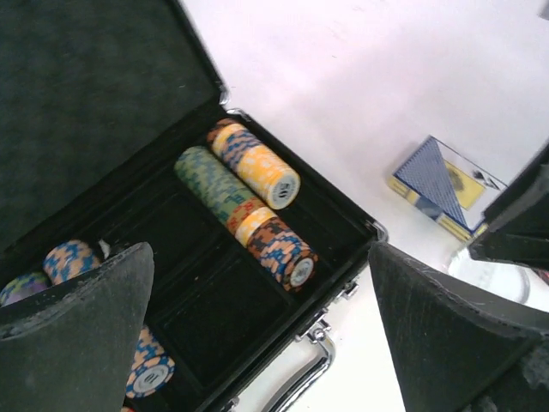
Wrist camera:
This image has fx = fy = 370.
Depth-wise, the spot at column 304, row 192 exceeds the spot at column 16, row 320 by 29 centimetres.
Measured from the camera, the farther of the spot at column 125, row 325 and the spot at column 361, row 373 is the spot at column 361, row 373.
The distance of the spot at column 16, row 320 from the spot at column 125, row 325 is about 5 centimetres.
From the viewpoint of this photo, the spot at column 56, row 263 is 31 centimetres away.
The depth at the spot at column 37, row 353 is 7 centimetres.
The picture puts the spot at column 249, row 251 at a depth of 32 centimetres.
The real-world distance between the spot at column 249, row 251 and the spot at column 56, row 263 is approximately 17 centimetres.
